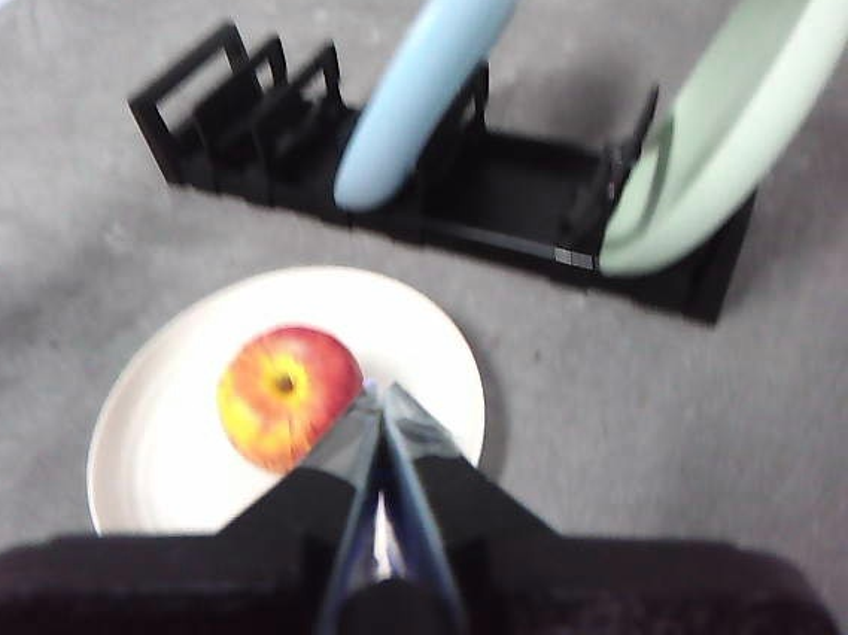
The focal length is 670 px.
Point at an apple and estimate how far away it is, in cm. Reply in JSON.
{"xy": [292, 380], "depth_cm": 30.6}
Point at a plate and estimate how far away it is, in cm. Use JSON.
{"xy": [167, 471], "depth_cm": 34.6}
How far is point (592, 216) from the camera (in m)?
0.387
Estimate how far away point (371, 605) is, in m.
0.076
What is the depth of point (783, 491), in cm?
30.5
